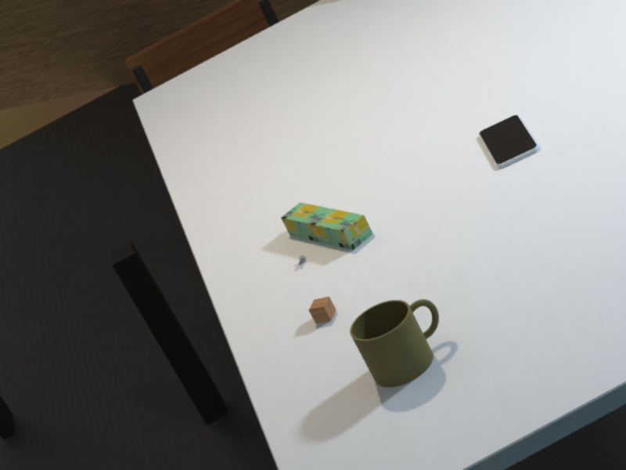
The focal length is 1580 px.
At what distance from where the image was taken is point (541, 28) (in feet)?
9.885

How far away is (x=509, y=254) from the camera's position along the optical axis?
234.1 cm

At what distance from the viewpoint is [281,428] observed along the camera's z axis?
7.260 ft

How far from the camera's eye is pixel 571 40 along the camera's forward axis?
290.3 centimetres

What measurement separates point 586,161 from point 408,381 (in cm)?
53.7

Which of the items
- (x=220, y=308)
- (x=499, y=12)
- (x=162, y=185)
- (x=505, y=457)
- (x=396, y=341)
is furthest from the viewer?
(x=162, y=185)

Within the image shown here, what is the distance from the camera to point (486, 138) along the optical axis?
2.693 meters

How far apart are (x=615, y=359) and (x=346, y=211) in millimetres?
723

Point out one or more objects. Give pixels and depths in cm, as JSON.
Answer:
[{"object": "box", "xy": [327, 225], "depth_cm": 260.3}, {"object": "mug", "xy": [394, 341], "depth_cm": 214.0}]

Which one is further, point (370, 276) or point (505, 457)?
point (370, 276)

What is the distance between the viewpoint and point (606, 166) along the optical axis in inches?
96.04

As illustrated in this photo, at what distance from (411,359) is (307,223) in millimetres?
543

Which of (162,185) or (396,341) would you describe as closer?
(396,341)

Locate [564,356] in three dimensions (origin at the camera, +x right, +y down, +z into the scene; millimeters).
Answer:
(328, 159, 2057)

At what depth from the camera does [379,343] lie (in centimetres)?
214.0

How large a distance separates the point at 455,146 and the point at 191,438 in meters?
1.635

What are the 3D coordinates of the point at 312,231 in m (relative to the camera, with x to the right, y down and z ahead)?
(-0.001, -0.006, 2.649)

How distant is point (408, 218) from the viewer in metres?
2.588
